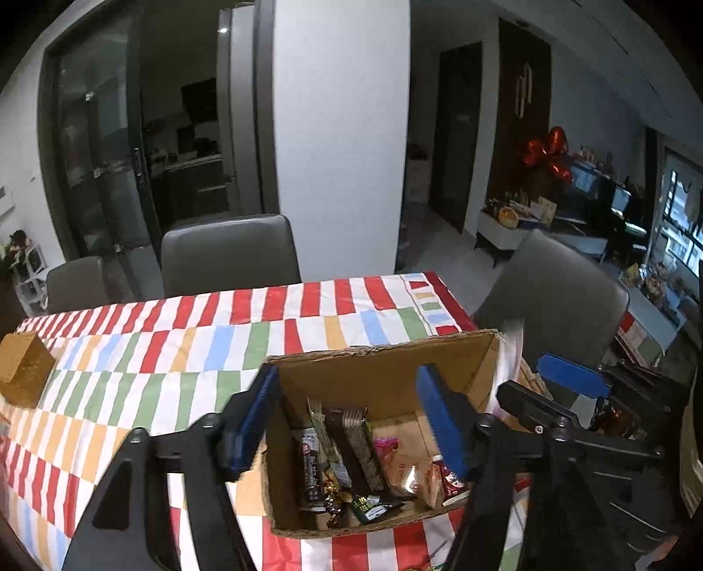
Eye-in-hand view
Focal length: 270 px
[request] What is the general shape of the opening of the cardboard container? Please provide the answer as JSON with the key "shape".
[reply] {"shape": "rectangular"}
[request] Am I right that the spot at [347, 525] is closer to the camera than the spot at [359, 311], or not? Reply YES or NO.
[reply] YES
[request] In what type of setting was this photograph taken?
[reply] Inside a home
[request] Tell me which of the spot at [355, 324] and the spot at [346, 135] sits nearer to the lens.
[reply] The spot at [355, 324]
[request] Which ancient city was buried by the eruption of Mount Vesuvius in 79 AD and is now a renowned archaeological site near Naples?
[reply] The city was Pompeii.
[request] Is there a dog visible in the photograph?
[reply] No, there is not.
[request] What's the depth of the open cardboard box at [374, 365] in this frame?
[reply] ~243 millimeters
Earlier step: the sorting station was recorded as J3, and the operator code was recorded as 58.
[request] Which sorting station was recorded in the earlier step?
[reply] Station J3
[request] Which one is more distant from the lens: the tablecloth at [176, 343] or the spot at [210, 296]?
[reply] The spot at [210, 296]
